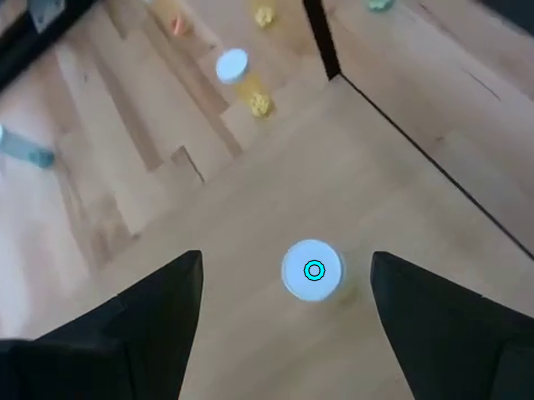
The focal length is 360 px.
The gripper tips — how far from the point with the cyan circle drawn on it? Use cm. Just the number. 4.4
